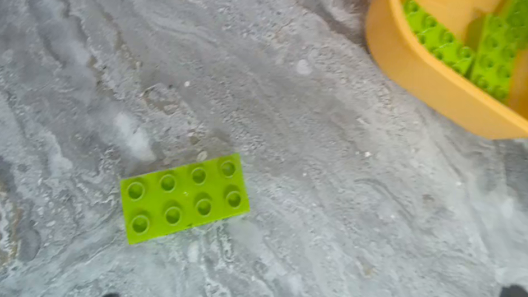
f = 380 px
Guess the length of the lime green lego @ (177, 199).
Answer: 6.3 cm
